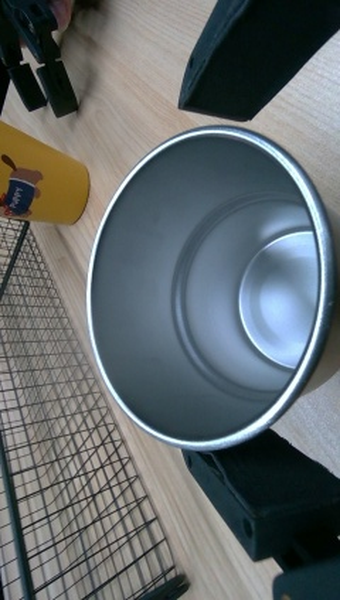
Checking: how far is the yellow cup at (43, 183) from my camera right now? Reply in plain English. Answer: About 0.239 metres from the camera.
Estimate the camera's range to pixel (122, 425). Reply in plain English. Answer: About 0.221 metres from the camera.
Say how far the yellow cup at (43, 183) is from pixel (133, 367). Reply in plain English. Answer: Straight line: 0.198 metres.
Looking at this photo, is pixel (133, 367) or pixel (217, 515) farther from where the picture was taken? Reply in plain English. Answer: Pixel (217, 515) is deeper.
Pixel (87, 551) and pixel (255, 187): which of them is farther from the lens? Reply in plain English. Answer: pixel (87, 551)
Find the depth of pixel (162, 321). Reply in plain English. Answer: It's roughly 0.120 metres from the lens.
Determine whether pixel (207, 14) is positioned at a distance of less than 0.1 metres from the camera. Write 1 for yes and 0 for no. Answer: 0
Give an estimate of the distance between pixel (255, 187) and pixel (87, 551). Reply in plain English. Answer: About 0.289 metres.
